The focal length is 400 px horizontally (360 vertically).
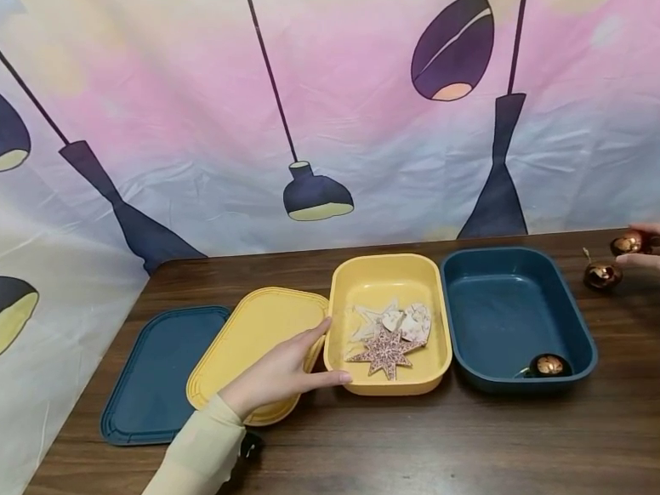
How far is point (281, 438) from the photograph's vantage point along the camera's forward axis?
509mm

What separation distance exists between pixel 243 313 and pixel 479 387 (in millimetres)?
375

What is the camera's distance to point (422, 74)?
0.49 meters

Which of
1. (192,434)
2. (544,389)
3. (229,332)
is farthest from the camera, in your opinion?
(229,332)

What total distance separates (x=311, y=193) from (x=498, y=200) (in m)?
0.31

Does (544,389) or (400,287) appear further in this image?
(400,287)

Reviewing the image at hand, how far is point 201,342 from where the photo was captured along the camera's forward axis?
0.63 meters

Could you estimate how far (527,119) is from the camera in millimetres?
548

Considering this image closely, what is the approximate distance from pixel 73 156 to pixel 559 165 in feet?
2.31

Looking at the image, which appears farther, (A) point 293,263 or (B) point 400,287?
(A) point 293,263

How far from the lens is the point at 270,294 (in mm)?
685

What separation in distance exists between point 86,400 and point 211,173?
16.72 inches

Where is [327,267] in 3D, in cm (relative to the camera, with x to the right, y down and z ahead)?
(-0.5, 4.1, 75.0)

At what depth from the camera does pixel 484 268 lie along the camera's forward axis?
627mm

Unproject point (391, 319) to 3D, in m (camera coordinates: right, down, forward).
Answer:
(0.094, 0.123, 0.603)

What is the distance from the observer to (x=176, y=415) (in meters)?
0.55

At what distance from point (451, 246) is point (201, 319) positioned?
1.528ft

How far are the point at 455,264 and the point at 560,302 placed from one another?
6.45 inches

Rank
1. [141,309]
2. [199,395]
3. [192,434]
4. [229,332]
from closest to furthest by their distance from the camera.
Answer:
[192,434]
[199,395]
[229,332]
[141,309]

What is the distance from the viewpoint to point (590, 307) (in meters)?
0.58

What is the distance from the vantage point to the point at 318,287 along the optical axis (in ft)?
2.30

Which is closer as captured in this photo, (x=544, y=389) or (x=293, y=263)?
(x=544, y=389)

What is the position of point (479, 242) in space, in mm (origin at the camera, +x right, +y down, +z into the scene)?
(275, -11, 726)
